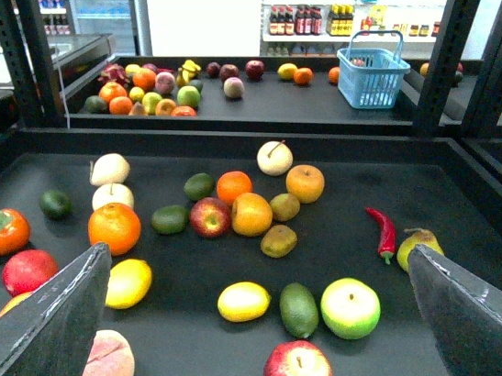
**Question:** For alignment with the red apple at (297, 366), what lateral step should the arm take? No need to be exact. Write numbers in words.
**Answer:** right by seventy-five millimetres

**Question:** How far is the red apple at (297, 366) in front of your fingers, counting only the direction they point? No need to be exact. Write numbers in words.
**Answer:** one hundred eighty-one millimetres

